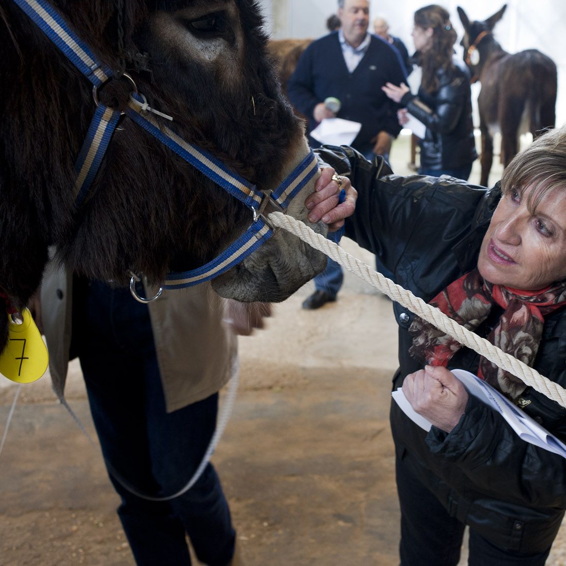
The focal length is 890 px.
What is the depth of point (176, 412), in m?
1.60
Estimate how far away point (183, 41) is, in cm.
107.0
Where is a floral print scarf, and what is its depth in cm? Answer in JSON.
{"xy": [507, 331], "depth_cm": 128.6}
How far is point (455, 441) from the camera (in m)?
1.22
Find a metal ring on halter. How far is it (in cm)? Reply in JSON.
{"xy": [106, 82], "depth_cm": 101.8}
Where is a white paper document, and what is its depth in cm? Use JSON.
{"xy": [506, 411], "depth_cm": 111.2}
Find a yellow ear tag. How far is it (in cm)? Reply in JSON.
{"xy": [24, 352], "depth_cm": 118.6}
